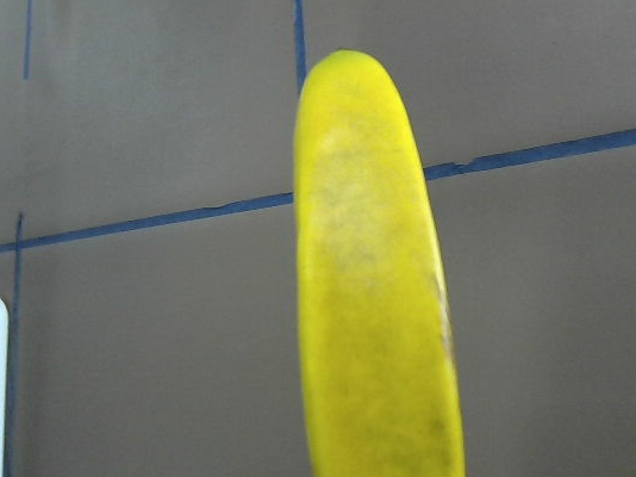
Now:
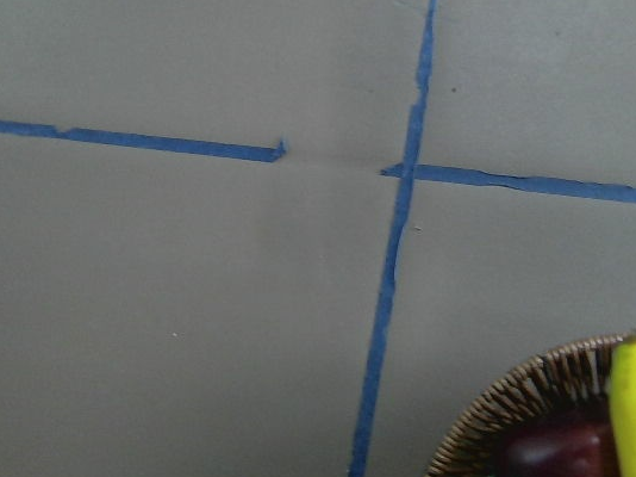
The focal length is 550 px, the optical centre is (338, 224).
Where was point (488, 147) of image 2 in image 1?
out of view
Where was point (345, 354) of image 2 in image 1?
out of view
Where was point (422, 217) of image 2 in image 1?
out of view
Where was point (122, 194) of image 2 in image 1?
[564, 211]
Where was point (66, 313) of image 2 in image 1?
[543, 352]
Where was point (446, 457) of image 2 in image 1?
out of view
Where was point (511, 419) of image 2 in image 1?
out of view
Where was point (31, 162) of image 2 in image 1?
[440, 205]
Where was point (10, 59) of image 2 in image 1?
hidden
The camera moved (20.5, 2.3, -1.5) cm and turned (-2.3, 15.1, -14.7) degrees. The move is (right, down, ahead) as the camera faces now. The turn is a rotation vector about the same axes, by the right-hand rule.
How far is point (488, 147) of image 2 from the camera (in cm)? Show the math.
Same point in image 1: out of view, so can't triangulate
Estimated depth ≈ 35.1 cm
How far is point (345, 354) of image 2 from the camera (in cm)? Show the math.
Same point in image 1: out of view, so can't triangulate
Estimated depth ≈ 34.6 cm
